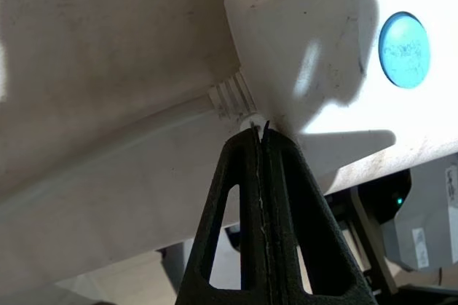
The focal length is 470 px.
Along the camera's viewing axis, the blue button located at (403,41) is twelve centimetres out.
From one end to the other, the blue button located at (403,41) is roughly two centimetres.
